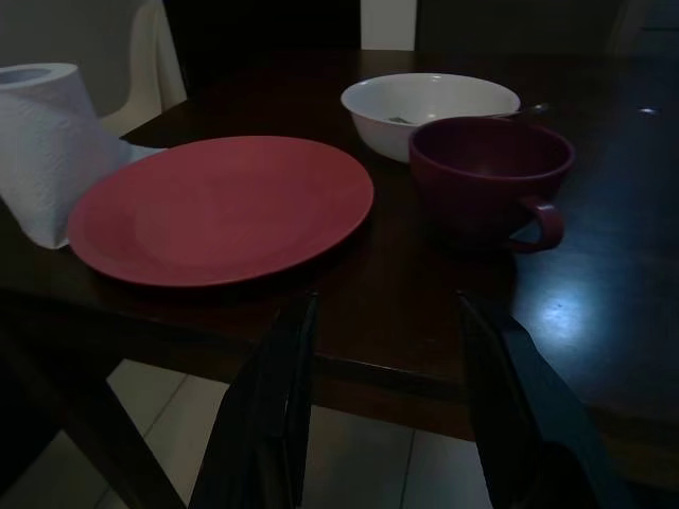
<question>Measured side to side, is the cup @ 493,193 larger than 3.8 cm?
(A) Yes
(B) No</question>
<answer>A</answer>
